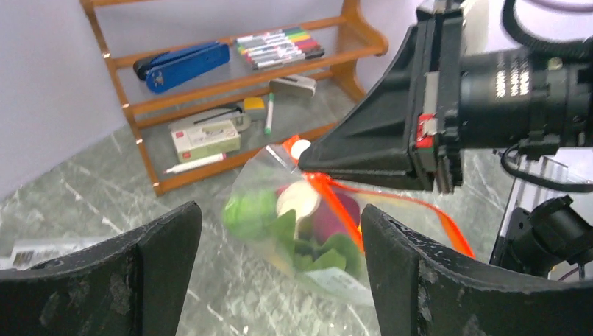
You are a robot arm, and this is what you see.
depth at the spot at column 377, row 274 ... 120 mm.
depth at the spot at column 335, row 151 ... 212 mm.
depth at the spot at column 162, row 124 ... 634 mm.
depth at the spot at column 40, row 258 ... 444 mm.
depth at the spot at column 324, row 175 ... 218 mm.
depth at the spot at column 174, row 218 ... 116 mm.
